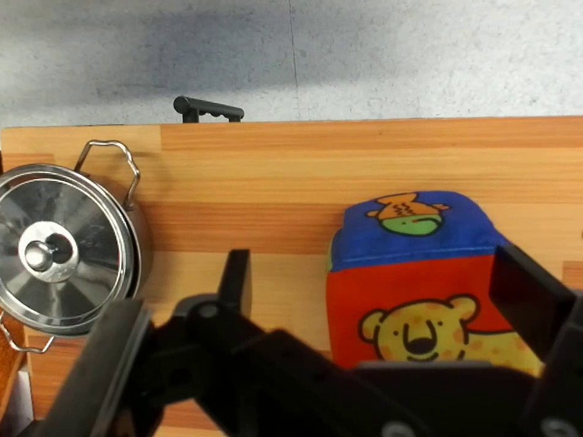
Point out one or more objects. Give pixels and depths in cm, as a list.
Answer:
- lidded steel pot [55, 249]: 26.2 cm

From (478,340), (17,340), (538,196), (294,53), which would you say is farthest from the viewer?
(294,53)

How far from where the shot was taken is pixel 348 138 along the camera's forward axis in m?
0.253

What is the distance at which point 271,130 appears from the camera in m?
0.259

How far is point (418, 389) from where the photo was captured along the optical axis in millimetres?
86

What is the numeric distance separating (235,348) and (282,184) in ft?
0.584

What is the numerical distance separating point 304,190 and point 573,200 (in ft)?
0.485

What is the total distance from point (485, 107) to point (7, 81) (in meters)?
0.909

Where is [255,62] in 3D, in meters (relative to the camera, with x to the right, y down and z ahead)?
(-0.064, -0.280, 0.801)

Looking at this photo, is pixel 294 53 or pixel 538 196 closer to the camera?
pixel 538 196

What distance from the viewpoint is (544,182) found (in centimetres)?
23.9

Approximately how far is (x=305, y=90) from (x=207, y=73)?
186 millimetres

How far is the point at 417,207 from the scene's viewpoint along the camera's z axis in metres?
0.212

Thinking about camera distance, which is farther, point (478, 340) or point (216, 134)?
point (216, 134)

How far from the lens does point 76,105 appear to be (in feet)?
2.901

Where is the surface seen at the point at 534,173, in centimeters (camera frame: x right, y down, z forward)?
(13.2, -2.4, 23.9)

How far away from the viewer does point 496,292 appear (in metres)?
0.148

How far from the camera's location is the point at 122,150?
0.909 feet
